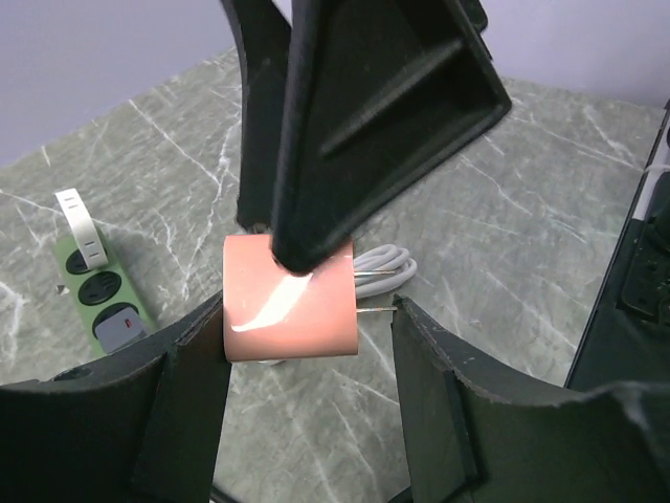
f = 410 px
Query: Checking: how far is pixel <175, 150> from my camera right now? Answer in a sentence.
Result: The estimated depth of pixel <175, 150> from the camera is 54.7 centimeters.
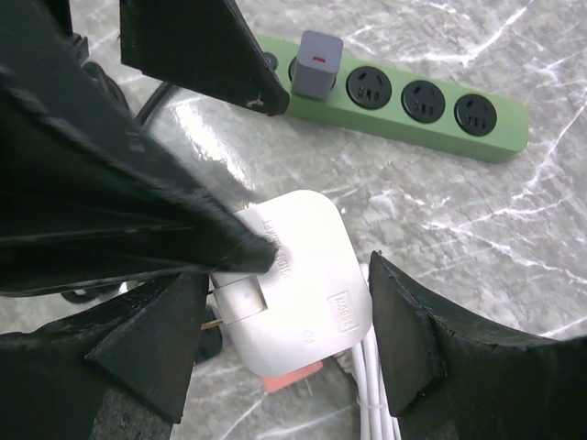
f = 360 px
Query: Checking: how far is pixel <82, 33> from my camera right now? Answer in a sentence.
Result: The estimated depth of pixel <82, 33> from the camera is 28.3 centimeters.
